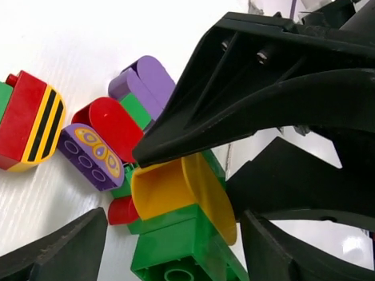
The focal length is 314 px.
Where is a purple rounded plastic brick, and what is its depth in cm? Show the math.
Location: (91, 156)
Endpoints: (65, 127), (119, 186)
Size in the image = √((119 − 65)² + (186 − 127)²) = 80 px
Actual size ≈ 6.2 cm
Distance from the camera = focal length × actual size / size in the image = 314 × 6.2 / 80 = 24.3 cm
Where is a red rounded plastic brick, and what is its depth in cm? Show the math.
Location: (19, 118)
Endpoints: (10, 171), (44, 81)
Size in the image = √((44 − 10)² + (171 − 81)²) = 96 px
Actual size ≈ 6.9 cm
Distance from the camera = focal length × actual size / size in the image = 314 × 6.9 / 96 = 22.6 cm
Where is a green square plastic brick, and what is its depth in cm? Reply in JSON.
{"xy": [183, 262], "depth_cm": 13.7}
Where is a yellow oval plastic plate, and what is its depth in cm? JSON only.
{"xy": [176, 190], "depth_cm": 15.0}
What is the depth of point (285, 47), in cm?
11.7
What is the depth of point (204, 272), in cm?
14.3
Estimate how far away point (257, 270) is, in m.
0.115
